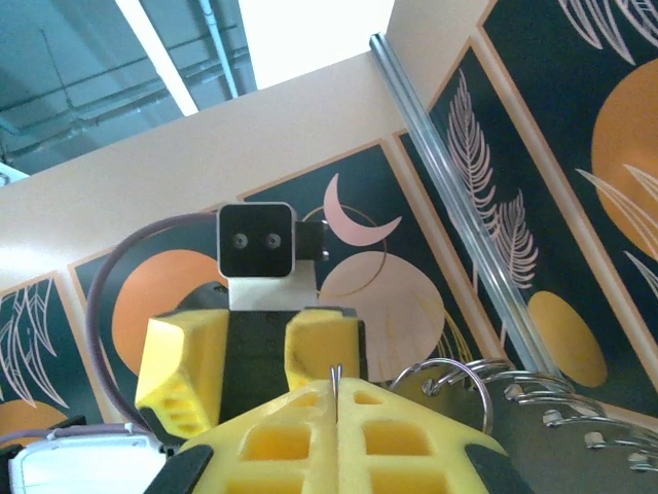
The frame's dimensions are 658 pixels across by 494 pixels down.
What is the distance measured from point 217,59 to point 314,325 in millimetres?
3160

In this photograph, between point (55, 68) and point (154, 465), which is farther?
point (55, 68)

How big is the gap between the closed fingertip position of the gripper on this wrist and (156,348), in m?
0.084

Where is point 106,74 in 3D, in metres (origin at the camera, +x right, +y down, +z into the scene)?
(-1.554, -1.234, 2.813)

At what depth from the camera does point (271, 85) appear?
2.795 ft

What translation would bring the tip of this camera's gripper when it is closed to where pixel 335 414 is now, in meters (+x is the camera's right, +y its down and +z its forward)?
(-0.001, -0.005, -0.020)

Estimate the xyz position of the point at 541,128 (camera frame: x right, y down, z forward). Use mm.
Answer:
(293, -169, 555)

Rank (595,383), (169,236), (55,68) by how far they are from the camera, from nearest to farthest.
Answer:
(595,383) → (169,236) → (55,68)

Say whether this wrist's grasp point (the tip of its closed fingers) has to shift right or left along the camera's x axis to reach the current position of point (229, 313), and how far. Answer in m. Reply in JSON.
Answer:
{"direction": "left", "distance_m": 0.055}

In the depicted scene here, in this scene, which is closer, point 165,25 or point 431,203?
point 431,203

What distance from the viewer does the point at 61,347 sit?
754 mm

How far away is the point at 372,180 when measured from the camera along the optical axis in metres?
0.842

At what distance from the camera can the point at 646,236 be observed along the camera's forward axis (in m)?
0.468

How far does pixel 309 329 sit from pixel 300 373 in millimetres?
15

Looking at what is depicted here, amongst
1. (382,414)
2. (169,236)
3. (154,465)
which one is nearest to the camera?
(382,414)

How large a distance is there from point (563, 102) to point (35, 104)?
334.5cm

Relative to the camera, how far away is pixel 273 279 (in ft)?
0.740

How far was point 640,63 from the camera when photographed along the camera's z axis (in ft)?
1.302

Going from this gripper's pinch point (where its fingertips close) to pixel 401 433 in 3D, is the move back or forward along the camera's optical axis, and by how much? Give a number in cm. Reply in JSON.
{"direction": "back", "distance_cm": 2.2}

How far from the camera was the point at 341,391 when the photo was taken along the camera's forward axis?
0.268 ft

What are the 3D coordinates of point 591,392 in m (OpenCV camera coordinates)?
(0.455, 0.244, 0.695)

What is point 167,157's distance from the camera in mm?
815

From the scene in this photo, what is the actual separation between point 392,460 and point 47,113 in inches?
137.28

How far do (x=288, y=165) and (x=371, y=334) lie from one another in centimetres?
38.0

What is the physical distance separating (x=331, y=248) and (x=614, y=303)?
1.557ft

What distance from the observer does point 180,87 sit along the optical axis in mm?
2424

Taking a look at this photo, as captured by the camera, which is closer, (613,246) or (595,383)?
(613,246)
